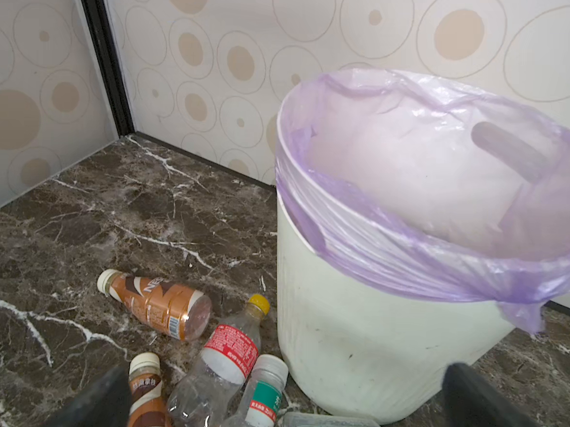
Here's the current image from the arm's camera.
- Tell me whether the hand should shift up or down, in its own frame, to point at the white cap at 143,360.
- It's down in the gripper's frame.
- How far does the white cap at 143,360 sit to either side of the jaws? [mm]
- Maybe 162 mm to the left.
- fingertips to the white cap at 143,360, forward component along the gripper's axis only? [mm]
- The white cap at 143,360 is 196 mm ahead.
